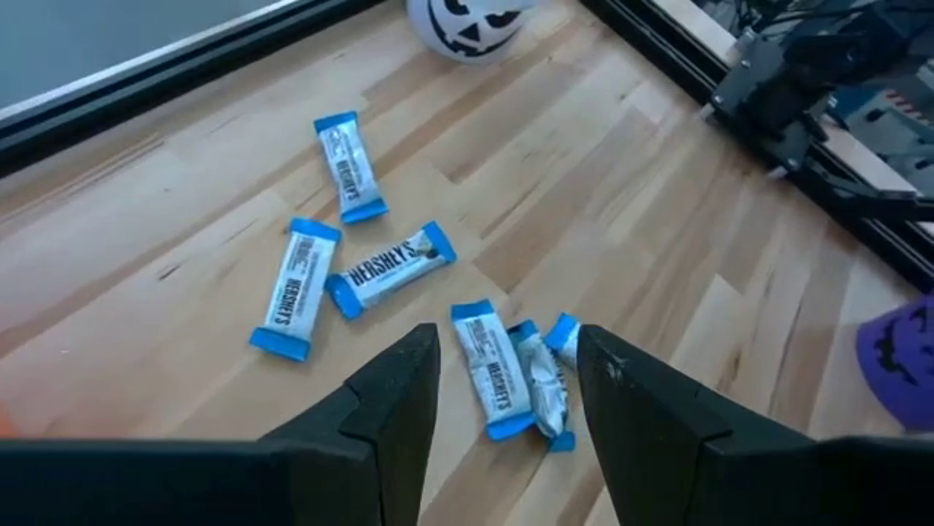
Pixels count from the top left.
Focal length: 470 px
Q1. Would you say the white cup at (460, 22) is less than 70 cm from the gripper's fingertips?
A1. yes

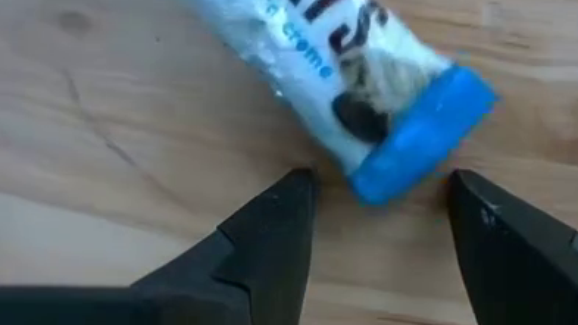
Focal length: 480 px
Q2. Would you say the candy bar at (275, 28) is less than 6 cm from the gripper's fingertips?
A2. yes

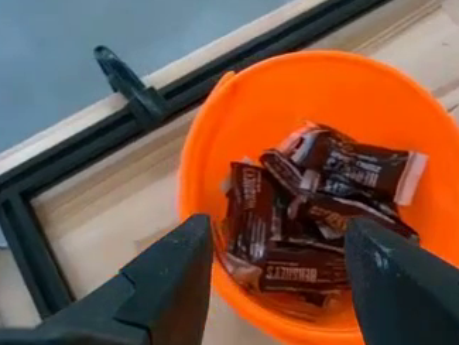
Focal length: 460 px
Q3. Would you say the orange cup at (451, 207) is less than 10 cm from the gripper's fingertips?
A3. no

